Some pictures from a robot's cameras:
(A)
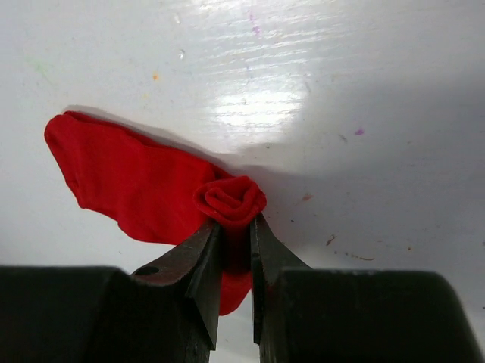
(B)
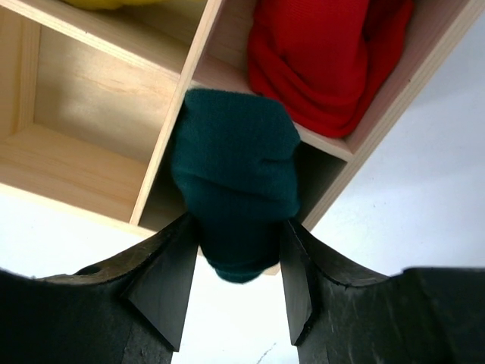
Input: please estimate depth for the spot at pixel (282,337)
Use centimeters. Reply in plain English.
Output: I'd say 30.0 cm.
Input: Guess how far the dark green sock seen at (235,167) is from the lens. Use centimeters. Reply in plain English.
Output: That's 11.6 cm.
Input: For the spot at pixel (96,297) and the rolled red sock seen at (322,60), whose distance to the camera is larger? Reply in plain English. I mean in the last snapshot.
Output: The rolled red sock seen at (322,60) is more distant.
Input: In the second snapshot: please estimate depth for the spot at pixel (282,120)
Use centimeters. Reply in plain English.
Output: Maybe 11.2 cm.
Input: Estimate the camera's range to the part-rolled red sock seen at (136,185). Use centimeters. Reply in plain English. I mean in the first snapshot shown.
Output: I'd estimate 18.2 cm.
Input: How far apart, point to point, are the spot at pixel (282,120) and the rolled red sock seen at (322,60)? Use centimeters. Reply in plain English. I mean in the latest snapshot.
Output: Just about 2.6 cm.
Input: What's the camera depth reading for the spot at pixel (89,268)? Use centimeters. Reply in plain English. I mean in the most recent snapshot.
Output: About 7.8 cm from the camera.
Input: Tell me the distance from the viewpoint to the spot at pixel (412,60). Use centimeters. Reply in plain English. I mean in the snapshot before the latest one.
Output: 9.4 cm or so.
